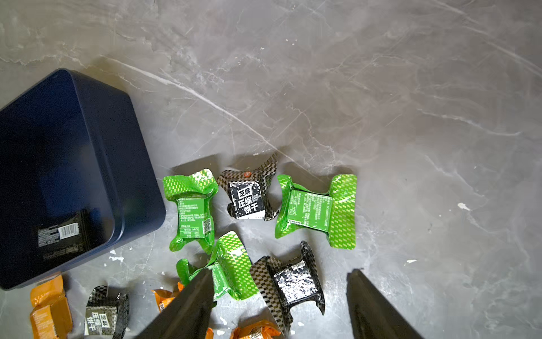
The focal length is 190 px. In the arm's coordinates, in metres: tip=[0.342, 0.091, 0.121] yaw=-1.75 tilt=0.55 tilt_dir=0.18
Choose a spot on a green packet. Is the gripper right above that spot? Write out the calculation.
Green packet: at (322, 212)
Spot straight below the gripper: (297, 227)
Gap right in the picture ≈ 0.025 m
Gap up in the picture ≈ 0.017 m
Picture right, in the arm's axes = (cos(yaw), sin(yaw)) = (cos(-1.75), sin(-1.75)) = (-0.178, -0.984)
Picture up, in the arm's axes = (-sin(yaw), cos(yaw)) = (0.984, -0.178)
Move = gap right × picture right + gap up × picture up = 0.025 × (-0.178, -0.984) + 0.017 × (0.984, -0.178) = (0.012, -0.028) m
Target = tip + move = (0.342, 0.091) + (0.012, -0.028) = (0.354, 0.063) m
Length of the move = √(0.012² + (-0.028)²) = 0.030 m
Lined up (within 0.02 m)? 0.030 ≥ 0.02, so no
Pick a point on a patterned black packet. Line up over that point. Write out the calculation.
Patterned black packet: at (286, 281)
Spot straight below the gripper: (297, 227)
Gap right in the picture ≈ -0.010 m
Gap up in the picture ≈ -0.051 m
Picture right, in the arm's axes = (cos(yaw), sin(yaw)) = (cos(-1.75), sin(-1.75)) = (-0.178, -0.984)
Picture up, in the arm's axes = (-sin(yaw), cos(yaw)) = (0.984, -0.178)
Move = gap right × picture right + gap up × picture up = -0.010 × (-0.178, -0.984) + (-0.051) × (0.984, -0.178) = (-0.048, 0.019) m
Target = tip + move = (0.342, 0.091) + (-0.048, 0.019) = (0.294, 0.110) m
Length of the move = √((-0.048)² + 0.019²) = 0.052 m
Lined up before moving (within 0.02 m)? 0.052 ≥ 0.02, so no
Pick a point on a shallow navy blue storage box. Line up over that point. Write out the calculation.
Shallow navy blue storage box: at (76, 163)
Spot straight below the gripper: (297, 227)
Gap right in the picture ≈ -0.315 m
Gap up in the picture ≈ 0.066 m
Picture right, in the arm's axes = (cos(yaw), sin(yaw)) = (cos(-1.75), sin(-1.75)) = (-0.178, -0.984)
Picture up, in the arm's axes = (-sin(yaw), cos(yaw)) = (0.984, -0.178)
Move = gap right × picture right + gap up × picture up = -0.315 × (-0.178, -0.984) + 0.066 × (0.984, -0.178) = (0.121, 0.298) m
Target = tip + move = (0.342, 0.091) + (0.121, 0.298) = (0.463, 0.389) m
Length of the move = √(0.121² + 0.298²) = 0.322 m
Lined up before moving (within 0.02 m)? 0.322 ≥ 0.02, so no
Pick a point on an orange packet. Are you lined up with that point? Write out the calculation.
Orange packet: at (258, 327)
Spot straight below the gripper: (297, 227)
Gap right in the picture ≈ -0.042 m
Gap up in the picture ≈ -0.104 m
Picture right, in the arm's axes = (cos(yaw), sin(yaw)) = (cos(-1.75), sin(-1.75)) = (-0.178, -0.984)
Picture up, in the arm's axes = (-sin(yaw), cos(yaw)) = (0.984, -0.178)
Move = gap right × picture right + gap up × picture up = -0.042 × (-0.178, -0.984) + (-0.104) × (0.984, -0.178) = (-0.095, 0.060) m
Target = tip + move = (0.342, 0.091) + (-0.095, 0.060) = (0.247, 0.151) m
Length of the move = √((-0.095)² + 0.060²) = 0.112 m
Lined up (within 0.02 m)? 0.112 ≥ 0.02, so no
